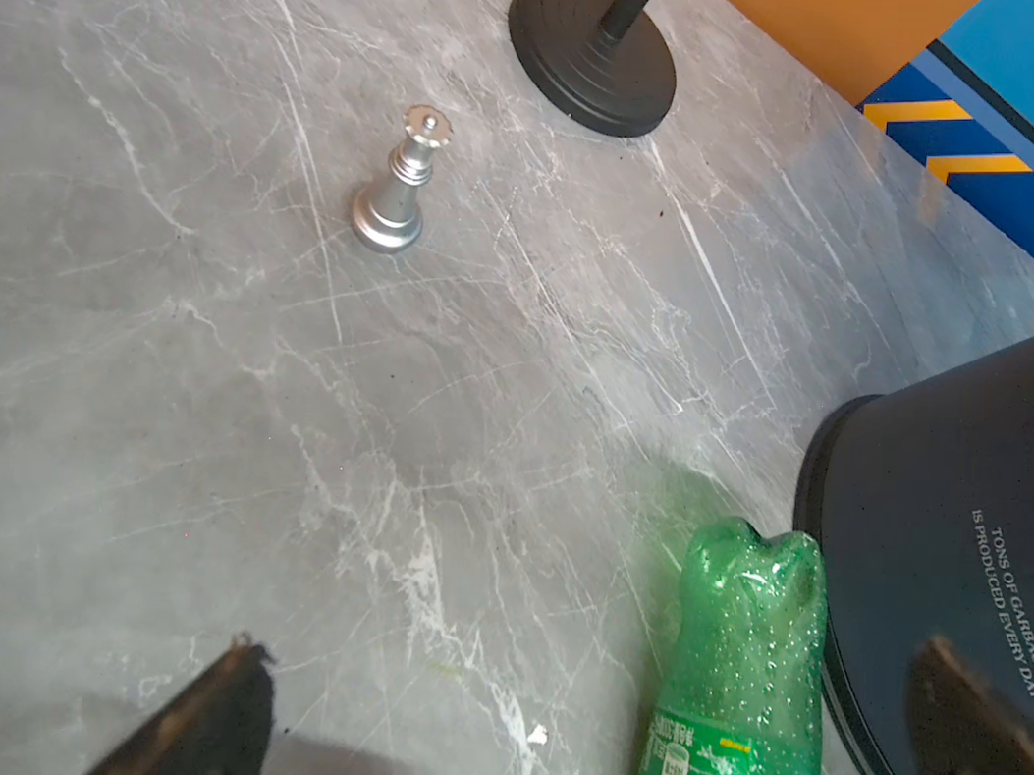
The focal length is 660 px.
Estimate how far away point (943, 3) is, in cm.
51.4
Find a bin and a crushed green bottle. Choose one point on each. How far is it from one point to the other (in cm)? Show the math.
Bin: at (999, 504), depth ≈ 26.3 cm
Crushed green bottle: at (734, 697), depth ≈ 23.0 cm
Gap in the image plane ≈ 12.5 cm
Depth gap = 26.3 - 23.0 = 3.3 cm
Total distance = sqrt(gap in the image plane^2 + depth gap^2) = sqrt(12.5^2 + 3.3^2) = 12.9 cm
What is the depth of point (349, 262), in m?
0.279
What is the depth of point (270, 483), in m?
0.231
